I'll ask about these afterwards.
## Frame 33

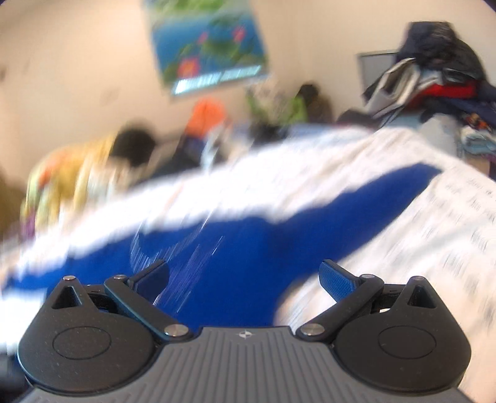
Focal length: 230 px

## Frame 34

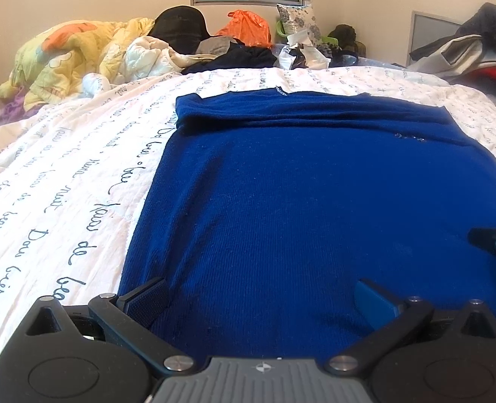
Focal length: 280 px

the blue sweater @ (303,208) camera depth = 7.9 inches.
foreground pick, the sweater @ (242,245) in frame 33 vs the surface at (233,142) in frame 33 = The sweater @ (242,245) in frame 33.
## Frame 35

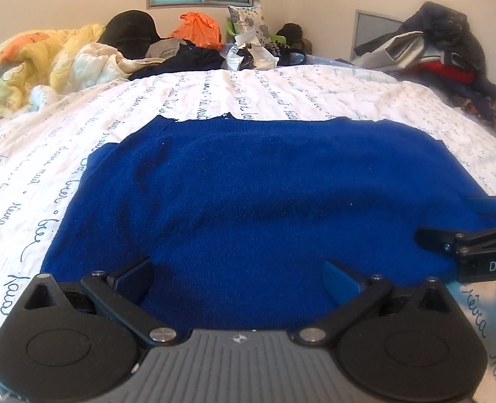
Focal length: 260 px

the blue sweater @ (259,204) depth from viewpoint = 6.9 inches.
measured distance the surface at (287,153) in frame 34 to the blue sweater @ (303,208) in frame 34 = 3.5 inches.
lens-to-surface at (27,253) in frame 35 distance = 5.5 inches.
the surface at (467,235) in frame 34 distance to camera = 6.6 inches.
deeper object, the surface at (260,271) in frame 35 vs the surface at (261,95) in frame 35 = The surface at (261,95) in frame 35.
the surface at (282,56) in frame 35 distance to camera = 36.1 inches.
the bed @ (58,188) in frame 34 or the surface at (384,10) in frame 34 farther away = The surface at (384,10) in frame 34.
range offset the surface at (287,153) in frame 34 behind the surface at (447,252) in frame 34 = 4.5 inches.
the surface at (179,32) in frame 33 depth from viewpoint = 69.5 inches.
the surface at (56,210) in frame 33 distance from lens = 29.0 inches.
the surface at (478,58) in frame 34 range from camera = 43.3 inches.
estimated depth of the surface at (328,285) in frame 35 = 5.0 inches.
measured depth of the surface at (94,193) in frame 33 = 30.7 inches.
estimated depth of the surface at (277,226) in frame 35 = 6.6 inches.
